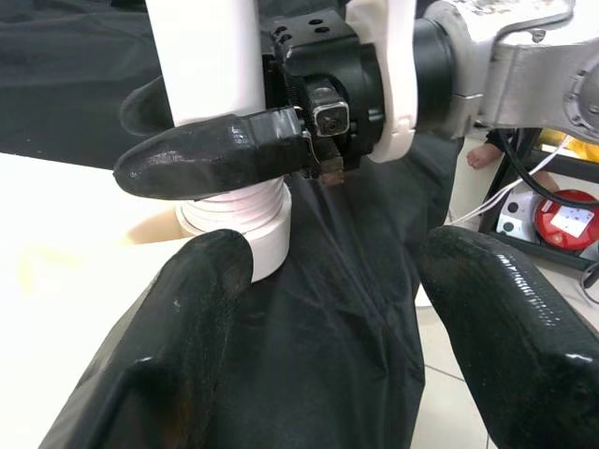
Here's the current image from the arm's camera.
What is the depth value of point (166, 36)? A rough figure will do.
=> 0.13 m
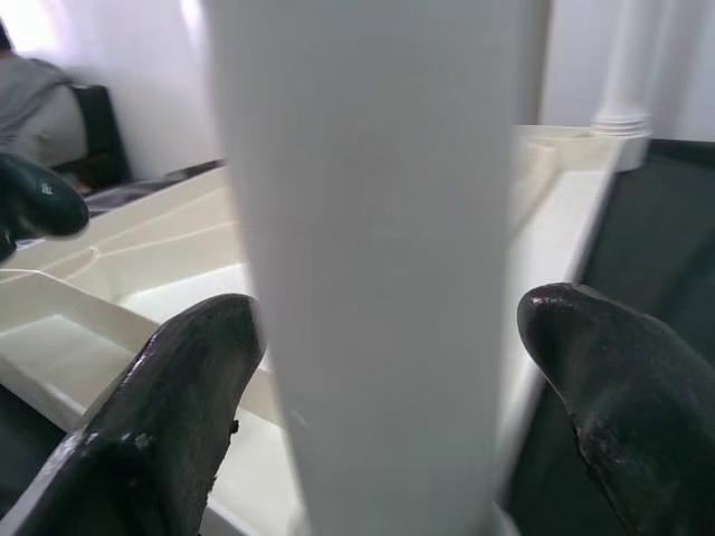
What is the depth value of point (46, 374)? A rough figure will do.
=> 0.19 m
